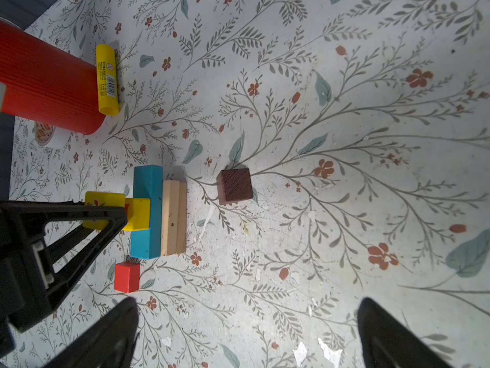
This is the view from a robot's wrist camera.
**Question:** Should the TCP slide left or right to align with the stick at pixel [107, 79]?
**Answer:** Left.

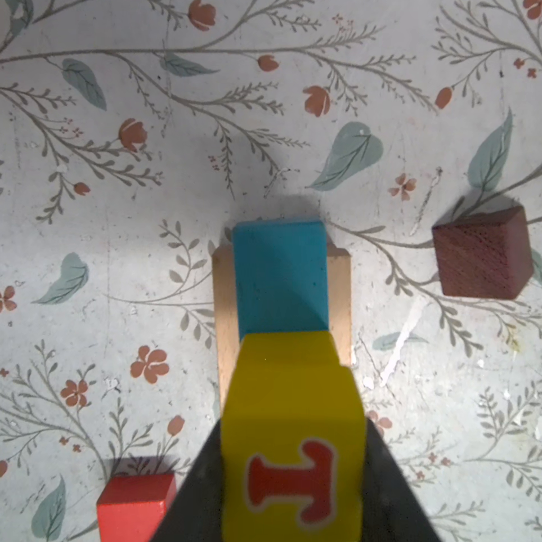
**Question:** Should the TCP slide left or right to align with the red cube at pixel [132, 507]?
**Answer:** Left.

